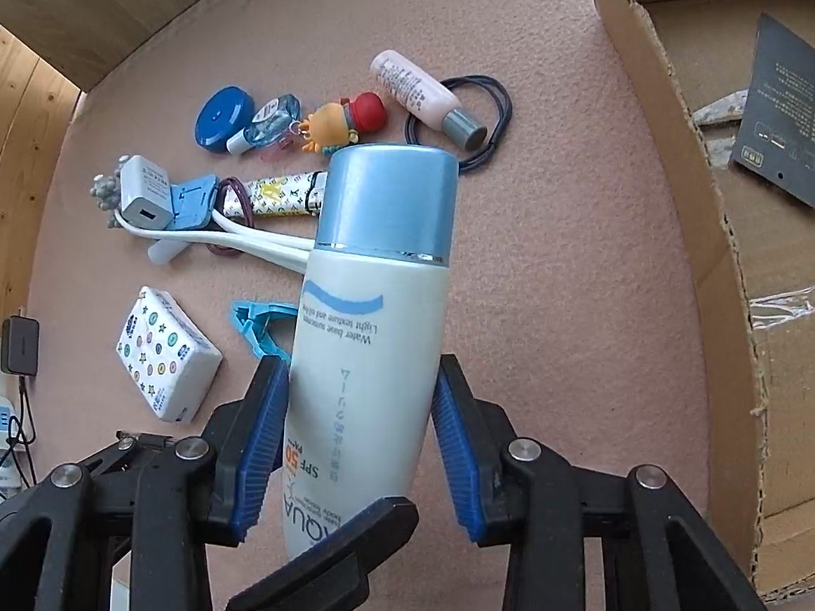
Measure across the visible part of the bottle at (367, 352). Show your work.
Real size ≈ 3.6 cm
Edges: (293, 343), (437, 362)
Apparent size = √((437 − 293)² + (362 − 343)²) = 145 px
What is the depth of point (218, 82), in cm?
31.9
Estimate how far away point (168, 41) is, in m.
0.41
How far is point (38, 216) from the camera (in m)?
0.47
